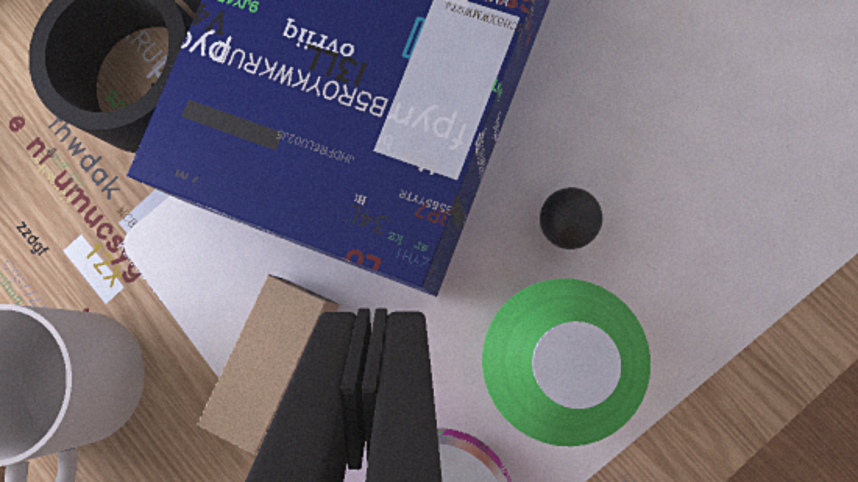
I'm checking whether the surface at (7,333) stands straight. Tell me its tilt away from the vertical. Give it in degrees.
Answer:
1
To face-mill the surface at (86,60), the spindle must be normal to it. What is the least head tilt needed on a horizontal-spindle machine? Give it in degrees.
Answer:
0
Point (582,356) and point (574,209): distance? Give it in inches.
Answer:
5.4
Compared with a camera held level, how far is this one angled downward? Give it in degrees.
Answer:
79
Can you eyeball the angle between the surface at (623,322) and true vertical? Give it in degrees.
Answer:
36
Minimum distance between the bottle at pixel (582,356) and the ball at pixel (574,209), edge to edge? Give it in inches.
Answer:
1.0
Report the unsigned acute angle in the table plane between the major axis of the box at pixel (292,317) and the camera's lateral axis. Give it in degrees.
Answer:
65
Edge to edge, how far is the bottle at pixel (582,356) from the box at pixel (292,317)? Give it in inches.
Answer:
3.7
